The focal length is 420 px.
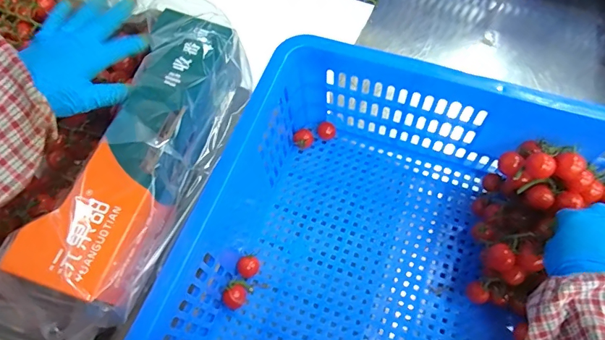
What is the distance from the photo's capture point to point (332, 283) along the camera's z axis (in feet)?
1.676

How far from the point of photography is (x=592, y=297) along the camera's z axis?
0.299m

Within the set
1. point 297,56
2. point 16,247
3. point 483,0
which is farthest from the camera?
point 483,0

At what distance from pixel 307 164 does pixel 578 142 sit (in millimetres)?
314

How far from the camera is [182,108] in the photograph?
37.1cm

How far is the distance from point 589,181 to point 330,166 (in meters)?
0.294

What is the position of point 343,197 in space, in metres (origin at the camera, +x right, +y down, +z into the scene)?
(0.054, 0.037, 0.556)

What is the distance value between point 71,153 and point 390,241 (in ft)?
1.248

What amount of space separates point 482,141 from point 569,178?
105 millimetres

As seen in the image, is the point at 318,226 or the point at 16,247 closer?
the point at 16,247

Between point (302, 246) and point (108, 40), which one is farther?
point (302, 246)

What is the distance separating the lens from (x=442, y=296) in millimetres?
495

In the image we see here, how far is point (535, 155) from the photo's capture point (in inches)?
16.60

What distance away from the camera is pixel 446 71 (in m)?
0.442

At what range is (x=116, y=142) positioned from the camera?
364 mm

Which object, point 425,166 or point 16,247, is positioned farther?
point 425,166

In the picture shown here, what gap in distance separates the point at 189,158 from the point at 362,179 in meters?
0.251

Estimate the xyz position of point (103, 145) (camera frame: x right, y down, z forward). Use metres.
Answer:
(-0.173, -0.021, 0.364)

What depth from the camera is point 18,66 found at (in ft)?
1.014

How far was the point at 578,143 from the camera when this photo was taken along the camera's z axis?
0.441 m

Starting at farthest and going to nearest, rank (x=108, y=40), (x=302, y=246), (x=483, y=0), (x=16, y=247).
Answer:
(x=483, y=0), (x=302, y=246), (x=108, y=40), (x=16, y=247)

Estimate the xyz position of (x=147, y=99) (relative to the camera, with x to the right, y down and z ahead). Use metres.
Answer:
(-0.141, -0.065, 0.382)

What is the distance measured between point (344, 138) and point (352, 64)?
137 mm
